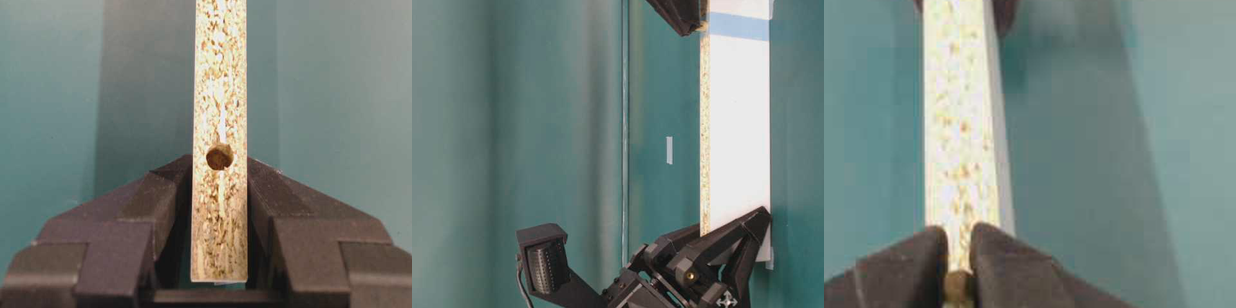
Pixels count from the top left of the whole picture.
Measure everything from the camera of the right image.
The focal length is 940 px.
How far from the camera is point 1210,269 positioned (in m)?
0.231

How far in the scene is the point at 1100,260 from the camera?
23.4 centimetres

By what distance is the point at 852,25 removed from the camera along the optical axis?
0.309 meters

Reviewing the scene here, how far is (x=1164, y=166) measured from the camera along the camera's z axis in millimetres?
257

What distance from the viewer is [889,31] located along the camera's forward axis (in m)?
0.304

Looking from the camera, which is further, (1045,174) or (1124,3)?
(1124,3)

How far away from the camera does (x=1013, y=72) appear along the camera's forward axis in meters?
0.287

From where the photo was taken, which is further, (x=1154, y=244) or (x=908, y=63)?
(x=908, y=63)

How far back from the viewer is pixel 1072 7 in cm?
30.8

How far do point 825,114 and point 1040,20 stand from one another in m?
0.075

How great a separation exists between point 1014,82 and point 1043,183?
0.138 feet

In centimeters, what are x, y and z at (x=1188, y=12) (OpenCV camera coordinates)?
(5.0, -4.4, 30.1)

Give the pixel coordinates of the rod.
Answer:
(957, 287)

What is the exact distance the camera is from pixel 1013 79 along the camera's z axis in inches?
11.20

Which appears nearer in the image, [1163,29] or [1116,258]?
[1116,258]

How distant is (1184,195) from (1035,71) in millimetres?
66

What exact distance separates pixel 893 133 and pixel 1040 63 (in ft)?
0.167

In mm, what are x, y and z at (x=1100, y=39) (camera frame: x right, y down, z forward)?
(22, -35, 296)
